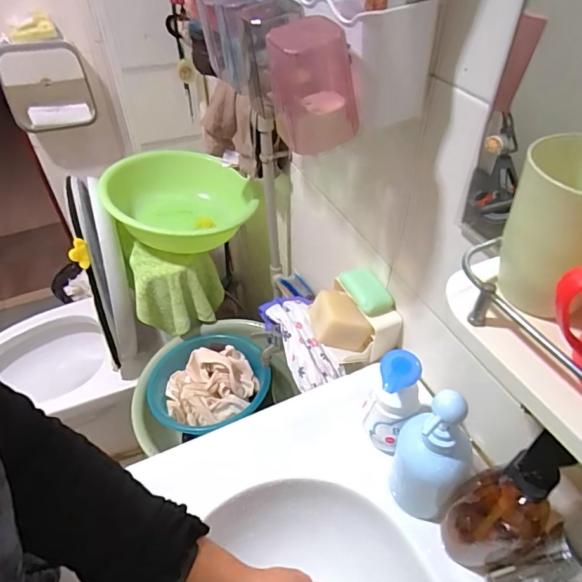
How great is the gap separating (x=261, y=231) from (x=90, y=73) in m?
0.68

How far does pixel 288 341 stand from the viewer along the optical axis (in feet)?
2.52

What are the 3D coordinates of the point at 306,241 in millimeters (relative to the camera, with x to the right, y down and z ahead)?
(35, -111, 976)

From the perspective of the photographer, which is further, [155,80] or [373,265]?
[155,80]

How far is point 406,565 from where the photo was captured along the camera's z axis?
52.1cm

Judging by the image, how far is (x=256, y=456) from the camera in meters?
0.56

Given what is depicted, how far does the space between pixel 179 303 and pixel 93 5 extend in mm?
780

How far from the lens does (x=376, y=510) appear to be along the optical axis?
20.86 inches

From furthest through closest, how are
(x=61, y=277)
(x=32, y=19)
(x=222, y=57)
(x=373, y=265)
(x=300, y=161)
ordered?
(x=61, y=277) > (x=32, y=19) > (x=300, y=161) > (x=373, y=265) > (x=222, y=57)

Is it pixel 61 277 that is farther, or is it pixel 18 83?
pixel 61 277

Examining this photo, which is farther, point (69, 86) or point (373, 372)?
point (69, 86)

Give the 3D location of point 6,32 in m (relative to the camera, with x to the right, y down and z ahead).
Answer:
(-0.753, -0.683, 1.151)

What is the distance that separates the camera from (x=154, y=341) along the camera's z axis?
1.19 m

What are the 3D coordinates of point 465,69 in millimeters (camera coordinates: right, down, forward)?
(154, -195, 374)

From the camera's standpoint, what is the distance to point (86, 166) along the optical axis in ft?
4.69

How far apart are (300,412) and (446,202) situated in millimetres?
327

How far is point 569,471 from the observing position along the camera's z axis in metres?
0.40

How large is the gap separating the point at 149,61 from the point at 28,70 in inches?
14.05

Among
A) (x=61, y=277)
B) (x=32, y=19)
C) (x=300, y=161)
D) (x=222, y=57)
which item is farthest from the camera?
(x=61, y=277)

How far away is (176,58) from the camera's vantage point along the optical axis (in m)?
1.11

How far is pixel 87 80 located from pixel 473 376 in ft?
4.22

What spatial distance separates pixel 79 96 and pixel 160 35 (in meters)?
0.34

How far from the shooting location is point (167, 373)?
36.89 inches
